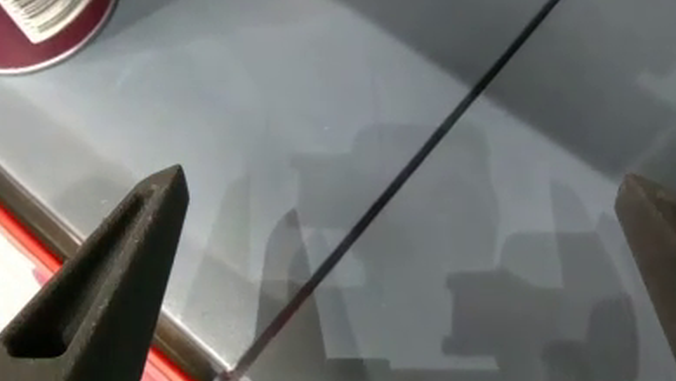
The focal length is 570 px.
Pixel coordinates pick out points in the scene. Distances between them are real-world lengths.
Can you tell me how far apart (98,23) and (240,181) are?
86 mm

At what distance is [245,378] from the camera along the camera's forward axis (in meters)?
0.170

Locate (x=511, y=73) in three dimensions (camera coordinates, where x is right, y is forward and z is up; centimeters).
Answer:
(6.5, 21.1, 4.3)

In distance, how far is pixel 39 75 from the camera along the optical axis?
0.215m

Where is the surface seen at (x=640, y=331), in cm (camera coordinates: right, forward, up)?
(9.4, 17.1, -4.4)

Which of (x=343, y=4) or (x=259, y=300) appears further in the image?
(x=343, y=4)

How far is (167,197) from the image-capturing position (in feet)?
0.372

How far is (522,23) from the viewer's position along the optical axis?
0.723ft

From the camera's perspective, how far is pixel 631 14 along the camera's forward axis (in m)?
0.221

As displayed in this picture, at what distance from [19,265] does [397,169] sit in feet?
0.434

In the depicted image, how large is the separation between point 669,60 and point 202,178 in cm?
17.9

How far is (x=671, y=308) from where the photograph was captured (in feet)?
0.334

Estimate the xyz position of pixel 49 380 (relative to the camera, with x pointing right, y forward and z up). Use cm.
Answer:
(-3.7, 7.3, -2.4)

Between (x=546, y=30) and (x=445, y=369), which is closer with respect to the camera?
(x=445, y=369)

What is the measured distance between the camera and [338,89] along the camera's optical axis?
0.210 meters

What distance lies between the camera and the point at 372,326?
0.573 ft

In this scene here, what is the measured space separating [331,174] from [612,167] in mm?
98

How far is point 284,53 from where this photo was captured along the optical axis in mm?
217

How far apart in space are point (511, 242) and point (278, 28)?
0.388ft

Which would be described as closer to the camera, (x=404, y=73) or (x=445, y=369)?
(x=445, y=369)

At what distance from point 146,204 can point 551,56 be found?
0.167 m
